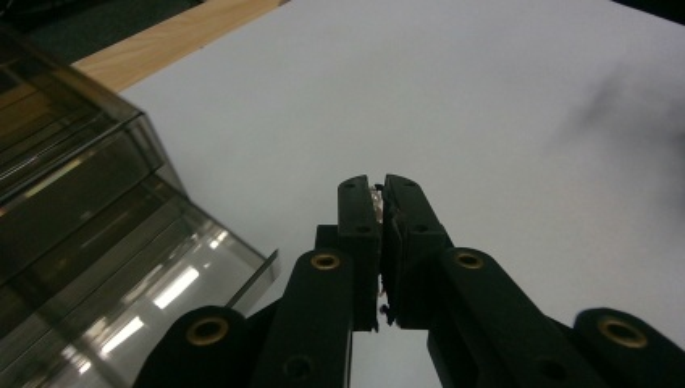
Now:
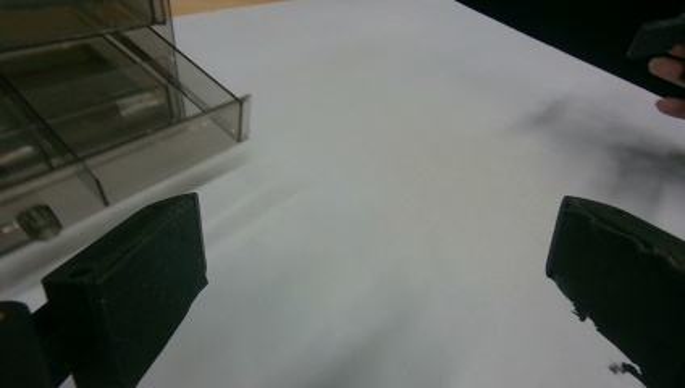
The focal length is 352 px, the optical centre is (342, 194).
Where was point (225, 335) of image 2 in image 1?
out of view
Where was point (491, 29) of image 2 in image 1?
out of view
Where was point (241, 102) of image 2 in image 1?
[270, 262]
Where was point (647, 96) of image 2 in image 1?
out of view
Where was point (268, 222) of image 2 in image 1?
hidden
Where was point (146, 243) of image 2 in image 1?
on the gripper
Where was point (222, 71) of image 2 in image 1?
[230, 138]
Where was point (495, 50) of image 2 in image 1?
[525, 20]
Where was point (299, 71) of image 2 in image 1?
[312, 115]
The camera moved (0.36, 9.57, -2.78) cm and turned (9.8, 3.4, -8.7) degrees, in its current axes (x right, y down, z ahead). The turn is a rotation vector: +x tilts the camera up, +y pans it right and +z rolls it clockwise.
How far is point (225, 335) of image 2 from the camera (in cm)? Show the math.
Match in image 1: out of view, so can't triangulate
Depth by eye ≈ 16.0 cm
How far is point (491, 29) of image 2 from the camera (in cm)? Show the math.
Match in image 1: out of view, so can't triangulate
Depth by eye ≈ 51.9 cm
